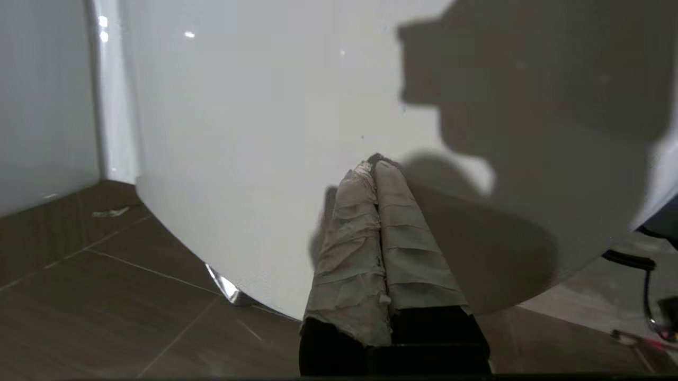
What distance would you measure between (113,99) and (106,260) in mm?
473

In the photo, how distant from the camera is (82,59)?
403 mm

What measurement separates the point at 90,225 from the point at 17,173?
469mm

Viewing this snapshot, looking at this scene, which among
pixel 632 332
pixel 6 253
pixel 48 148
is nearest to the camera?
pixel 48 148

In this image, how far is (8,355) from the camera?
510mm

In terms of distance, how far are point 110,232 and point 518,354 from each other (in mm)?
972

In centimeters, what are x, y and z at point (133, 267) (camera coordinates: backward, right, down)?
(-74.7, -45.4, 15.4)

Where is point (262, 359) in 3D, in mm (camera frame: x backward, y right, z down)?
(-610, -139, 289)

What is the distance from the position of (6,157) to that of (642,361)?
115.4cm

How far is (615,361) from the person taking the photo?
29.01 inches

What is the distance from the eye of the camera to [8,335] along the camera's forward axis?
539 millimetres

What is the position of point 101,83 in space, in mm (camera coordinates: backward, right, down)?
(-428, -303, -145)

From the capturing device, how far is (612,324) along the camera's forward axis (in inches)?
30.96

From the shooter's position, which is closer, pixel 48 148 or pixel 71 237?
pixel 48 148

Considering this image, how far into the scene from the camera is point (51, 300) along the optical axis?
62.0cm

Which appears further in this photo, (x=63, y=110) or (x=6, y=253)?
(x=6, y=253)

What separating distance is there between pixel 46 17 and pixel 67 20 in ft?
0.069

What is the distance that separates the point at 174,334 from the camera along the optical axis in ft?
1.981

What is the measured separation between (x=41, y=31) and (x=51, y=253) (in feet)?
1.744

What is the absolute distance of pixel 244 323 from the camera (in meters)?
0.674

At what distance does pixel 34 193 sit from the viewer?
0.387 m

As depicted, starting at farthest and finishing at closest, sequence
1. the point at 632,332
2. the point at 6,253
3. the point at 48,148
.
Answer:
the point at 632,332 > the point at 6,253 > the point at 48,148

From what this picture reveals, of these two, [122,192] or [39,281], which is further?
[122,192]
